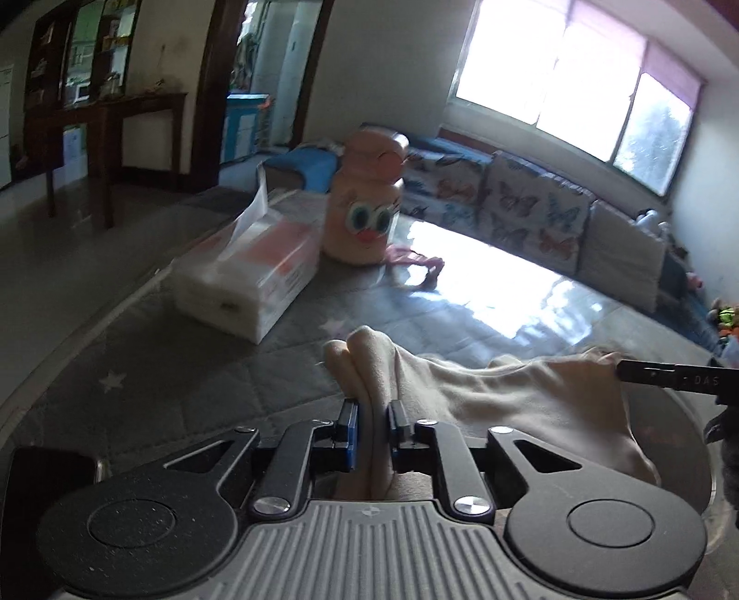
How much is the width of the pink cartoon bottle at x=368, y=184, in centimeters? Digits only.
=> 7.8
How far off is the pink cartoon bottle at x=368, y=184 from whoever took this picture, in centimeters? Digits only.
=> 34.0
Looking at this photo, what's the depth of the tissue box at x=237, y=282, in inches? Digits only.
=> 9.2
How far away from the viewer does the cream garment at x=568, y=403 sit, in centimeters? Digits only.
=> 23.6
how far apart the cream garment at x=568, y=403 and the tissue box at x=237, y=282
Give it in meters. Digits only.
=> 0.270
